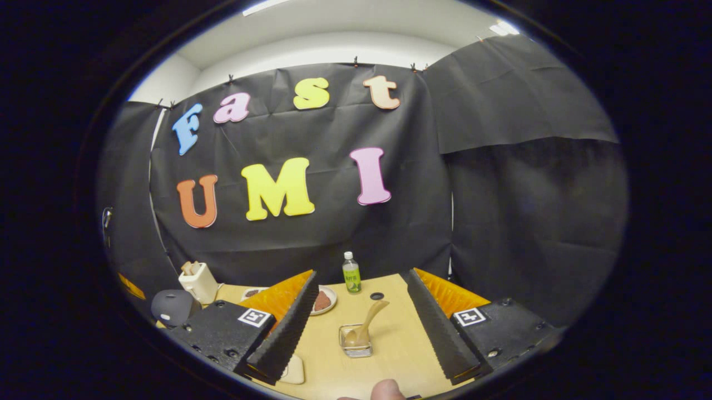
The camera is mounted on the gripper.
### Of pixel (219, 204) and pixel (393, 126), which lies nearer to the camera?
pixel (219, 204)

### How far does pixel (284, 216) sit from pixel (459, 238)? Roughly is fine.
around 101 centimetres

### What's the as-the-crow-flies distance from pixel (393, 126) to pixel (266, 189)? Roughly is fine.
around 78 centimetres

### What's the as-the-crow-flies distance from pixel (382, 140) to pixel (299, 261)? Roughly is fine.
around 86 centimetres

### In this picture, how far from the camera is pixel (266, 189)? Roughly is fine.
around 81 centimetres

